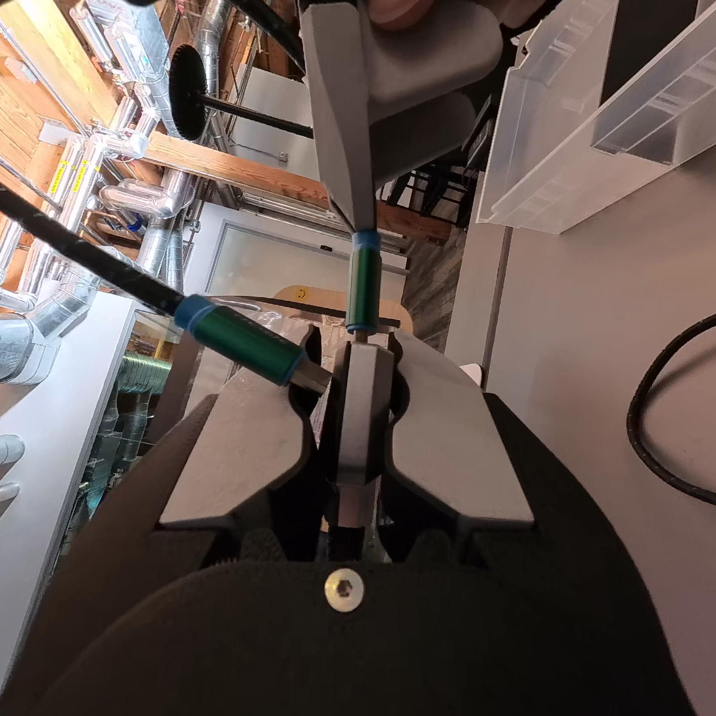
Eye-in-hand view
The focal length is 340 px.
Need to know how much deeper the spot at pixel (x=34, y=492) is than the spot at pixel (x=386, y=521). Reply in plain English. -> The spot at pixel (x=34, y=492) sits 2.2 metres further back.
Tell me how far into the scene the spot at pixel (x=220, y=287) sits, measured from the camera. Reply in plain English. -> 4.1 metres.
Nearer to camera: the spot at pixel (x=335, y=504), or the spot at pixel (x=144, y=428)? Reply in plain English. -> The spot at pixel (x=335, y=504) is closer.
